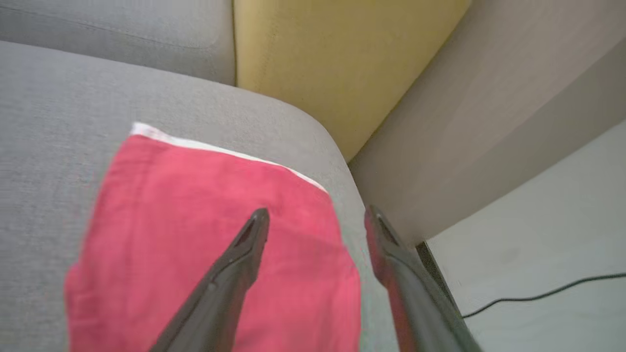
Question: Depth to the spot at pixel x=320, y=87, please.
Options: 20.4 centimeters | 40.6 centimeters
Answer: 40.6 centimeters

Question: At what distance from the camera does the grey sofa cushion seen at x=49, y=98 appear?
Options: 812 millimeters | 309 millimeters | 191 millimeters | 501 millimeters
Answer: 191 millimeters

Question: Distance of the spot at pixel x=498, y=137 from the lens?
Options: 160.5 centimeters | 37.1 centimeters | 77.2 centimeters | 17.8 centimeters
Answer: 37.1 centimeters

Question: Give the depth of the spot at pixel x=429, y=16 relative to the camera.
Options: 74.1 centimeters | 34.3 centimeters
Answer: 34.3 centimeters

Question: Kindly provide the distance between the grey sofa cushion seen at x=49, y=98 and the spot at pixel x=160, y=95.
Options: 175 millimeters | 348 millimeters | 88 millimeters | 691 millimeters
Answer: 88 millimeters

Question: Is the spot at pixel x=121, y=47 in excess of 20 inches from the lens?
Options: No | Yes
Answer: No

